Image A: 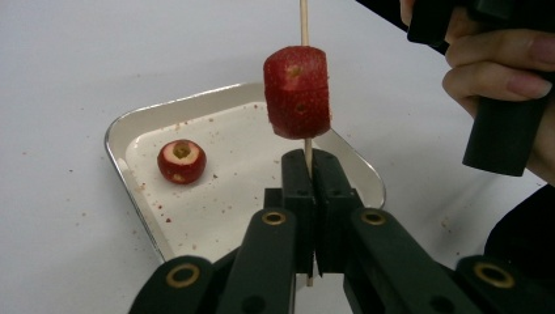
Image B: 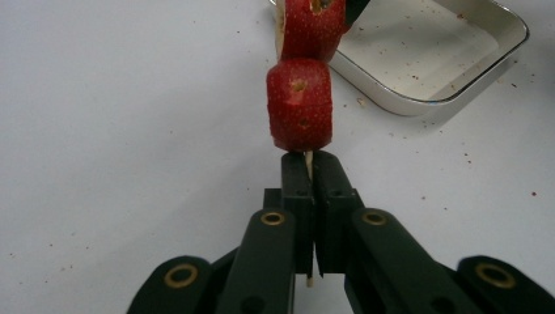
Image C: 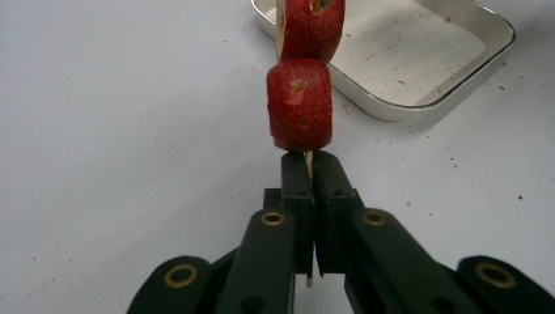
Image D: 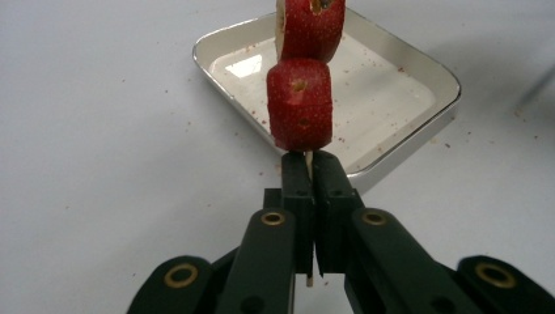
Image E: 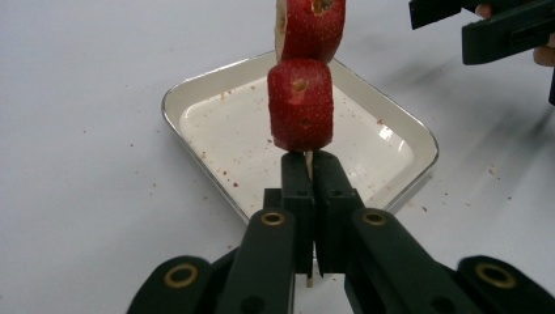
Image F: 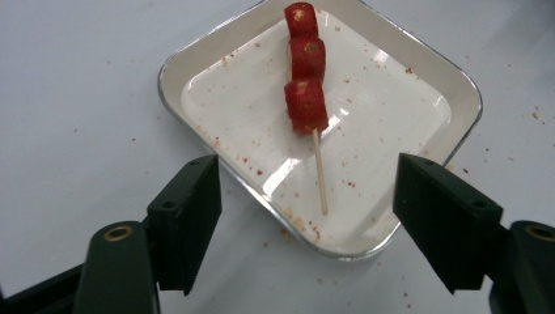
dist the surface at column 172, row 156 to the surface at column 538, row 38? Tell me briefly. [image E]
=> I'd say 220 mm.
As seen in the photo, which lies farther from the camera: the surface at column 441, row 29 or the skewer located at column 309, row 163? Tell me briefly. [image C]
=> The surface at column 441, row 29 is further away.
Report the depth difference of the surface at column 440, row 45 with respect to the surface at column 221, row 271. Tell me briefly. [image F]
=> Something like 83 mm.
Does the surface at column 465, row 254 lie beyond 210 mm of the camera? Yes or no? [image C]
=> No.
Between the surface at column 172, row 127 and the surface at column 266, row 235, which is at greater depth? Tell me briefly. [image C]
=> My answer is the surface at column 172, row 127.
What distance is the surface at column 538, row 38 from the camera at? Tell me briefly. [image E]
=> Somewhere near 154 mm.
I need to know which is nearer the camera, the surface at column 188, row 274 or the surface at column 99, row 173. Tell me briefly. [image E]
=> The surface at column 188, row 274, I think.
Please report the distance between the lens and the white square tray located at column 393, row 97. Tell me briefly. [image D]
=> I'd say 209 mm.
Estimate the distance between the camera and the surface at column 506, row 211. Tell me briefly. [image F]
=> The surface at column 506, row 211 sits about 160 mm away.
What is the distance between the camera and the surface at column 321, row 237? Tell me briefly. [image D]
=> 77 mm or so.
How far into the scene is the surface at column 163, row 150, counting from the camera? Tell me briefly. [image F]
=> About 156 mm.
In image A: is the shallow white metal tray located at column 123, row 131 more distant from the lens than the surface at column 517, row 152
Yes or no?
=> Yes.
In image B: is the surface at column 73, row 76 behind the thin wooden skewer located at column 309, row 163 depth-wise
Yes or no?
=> Yes.
